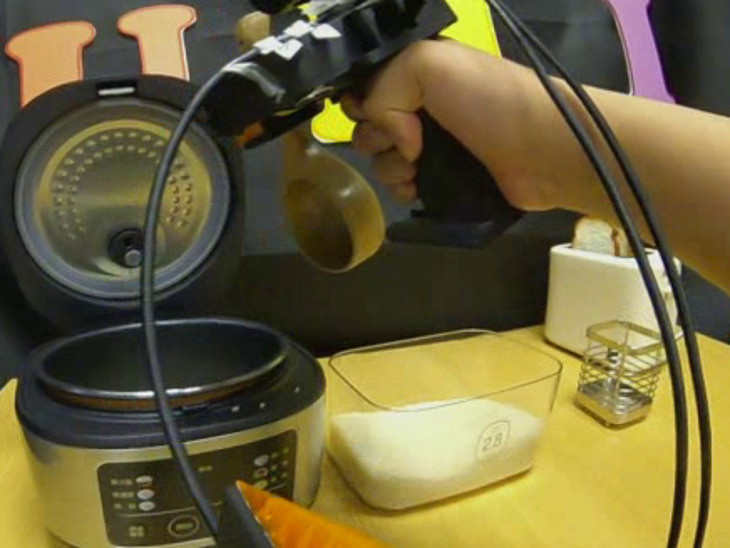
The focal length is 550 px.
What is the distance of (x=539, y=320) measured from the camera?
2.934 ft

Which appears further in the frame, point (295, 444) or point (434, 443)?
point (434, 443)

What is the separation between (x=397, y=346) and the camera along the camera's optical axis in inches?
33.01

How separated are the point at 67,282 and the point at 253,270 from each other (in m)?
0.365

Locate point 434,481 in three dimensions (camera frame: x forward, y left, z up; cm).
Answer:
(39.0, -6.9, -17.6)

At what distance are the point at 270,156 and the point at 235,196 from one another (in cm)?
30.1

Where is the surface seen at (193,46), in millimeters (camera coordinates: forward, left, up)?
(686, 219, 381)

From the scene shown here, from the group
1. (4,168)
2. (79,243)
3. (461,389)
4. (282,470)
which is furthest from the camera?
(461,389)

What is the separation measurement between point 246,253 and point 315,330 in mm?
172

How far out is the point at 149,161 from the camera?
41.2 cm

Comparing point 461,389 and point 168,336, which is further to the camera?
point 461,389

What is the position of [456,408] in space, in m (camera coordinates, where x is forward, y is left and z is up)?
(0.395, -0.077, -0.110)

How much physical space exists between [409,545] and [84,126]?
0.449 meters

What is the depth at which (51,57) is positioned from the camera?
2.110 ft

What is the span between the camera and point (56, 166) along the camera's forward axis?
36.7 cm

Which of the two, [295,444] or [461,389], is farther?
[461,389]

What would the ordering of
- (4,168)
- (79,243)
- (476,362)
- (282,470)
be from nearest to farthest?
(282,470) < (4,168) < (79,243) < (476,362)

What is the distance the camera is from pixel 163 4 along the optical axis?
0.670 metres

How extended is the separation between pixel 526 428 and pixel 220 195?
1.142 feet

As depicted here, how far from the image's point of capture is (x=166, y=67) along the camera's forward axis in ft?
2.242

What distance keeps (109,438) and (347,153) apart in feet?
1.944

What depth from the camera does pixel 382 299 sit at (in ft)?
2.667

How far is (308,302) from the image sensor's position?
2.579 ft
